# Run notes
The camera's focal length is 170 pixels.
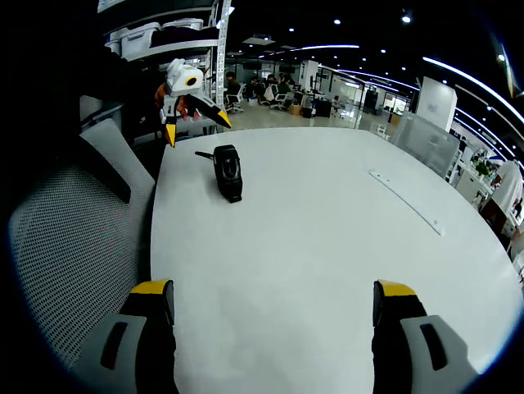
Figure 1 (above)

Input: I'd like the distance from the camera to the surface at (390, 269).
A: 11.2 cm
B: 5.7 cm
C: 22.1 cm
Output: C
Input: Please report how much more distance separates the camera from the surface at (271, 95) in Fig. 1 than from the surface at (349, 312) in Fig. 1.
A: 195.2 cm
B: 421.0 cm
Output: B
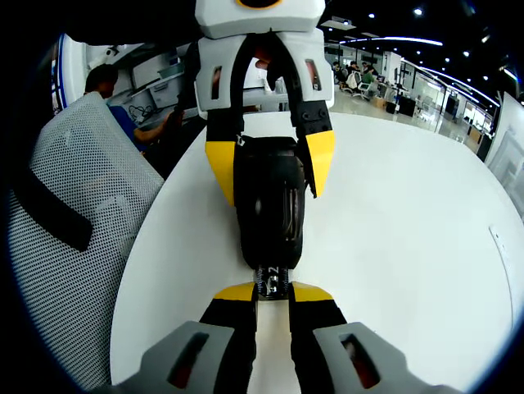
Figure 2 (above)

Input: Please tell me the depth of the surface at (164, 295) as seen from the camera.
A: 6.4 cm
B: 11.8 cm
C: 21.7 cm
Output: B
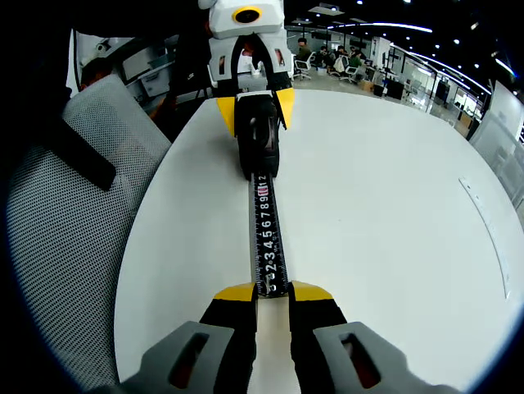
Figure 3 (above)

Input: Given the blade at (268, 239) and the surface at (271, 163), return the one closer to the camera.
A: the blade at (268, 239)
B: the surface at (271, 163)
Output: A
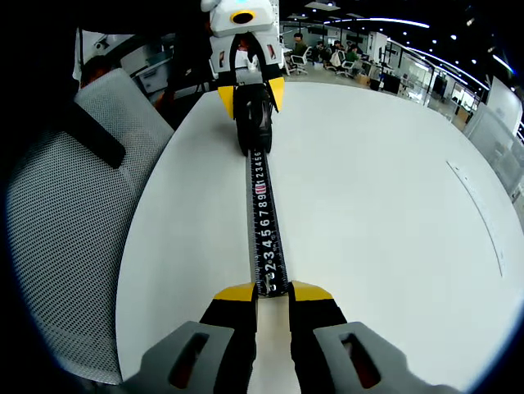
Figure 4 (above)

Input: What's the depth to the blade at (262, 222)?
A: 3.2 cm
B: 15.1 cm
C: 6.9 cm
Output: B
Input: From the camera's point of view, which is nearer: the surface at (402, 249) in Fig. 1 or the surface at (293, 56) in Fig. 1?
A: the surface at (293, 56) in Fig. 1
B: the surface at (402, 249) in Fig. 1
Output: B
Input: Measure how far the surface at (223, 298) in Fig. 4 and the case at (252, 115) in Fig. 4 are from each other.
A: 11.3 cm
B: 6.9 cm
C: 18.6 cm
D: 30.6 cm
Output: C
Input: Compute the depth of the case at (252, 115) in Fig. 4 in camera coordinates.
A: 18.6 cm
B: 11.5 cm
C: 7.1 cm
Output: A
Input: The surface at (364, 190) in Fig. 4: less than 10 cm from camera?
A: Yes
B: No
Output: B
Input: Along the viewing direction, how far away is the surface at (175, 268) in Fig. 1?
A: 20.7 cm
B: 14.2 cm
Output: A
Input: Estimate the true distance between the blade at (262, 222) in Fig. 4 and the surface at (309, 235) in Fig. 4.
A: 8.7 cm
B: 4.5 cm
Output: B
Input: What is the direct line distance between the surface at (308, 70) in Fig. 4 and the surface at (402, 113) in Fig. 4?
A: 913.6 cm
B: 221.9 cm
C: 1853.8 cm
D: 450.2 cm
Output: D
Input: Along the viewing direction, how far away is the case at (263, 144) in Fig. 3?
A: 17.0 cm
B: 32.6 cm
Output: A
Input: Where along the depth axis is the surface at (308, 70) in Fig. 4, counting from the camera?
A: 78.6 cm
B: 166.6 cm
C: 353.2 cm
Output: C
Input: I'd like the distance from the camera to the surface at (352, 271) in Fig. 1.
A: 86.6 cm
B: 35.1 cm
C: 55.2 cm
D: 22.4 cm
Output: D
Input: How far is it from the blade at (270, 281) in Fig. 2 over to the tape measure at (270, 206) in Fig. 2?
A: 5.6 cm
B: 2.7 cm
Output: A
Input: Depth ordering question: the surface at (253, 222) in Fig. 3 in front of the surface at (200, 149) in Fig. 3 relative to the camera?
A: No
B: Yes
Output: B
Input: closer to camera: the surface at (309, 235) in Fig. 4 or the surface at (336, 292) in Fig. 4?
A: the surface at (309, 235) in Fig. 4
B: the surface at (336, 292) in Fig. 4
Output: B
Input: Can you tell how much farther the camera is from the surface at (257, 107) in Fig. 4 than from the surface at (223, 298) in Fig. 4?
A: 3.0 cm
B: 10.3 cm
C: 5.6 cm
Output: B
